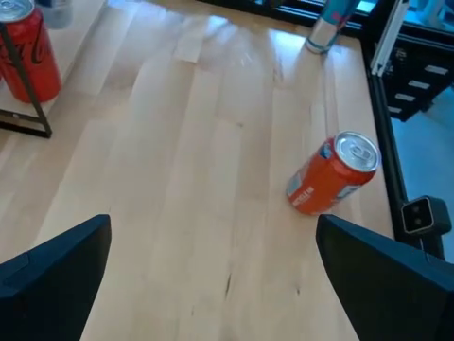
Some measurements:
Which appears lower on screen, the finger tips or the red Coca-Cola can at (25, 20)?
The finger tips.
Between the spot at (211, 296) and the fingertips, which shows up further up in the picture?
The fingertips.
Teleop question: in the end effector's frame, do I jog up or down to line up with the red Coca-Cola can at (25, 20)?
Up.
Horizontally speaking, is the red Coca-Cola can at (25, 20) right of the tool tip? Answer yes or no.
No.
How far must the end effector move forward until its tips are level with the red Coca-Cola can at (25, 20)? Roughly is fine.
0.25 meters.
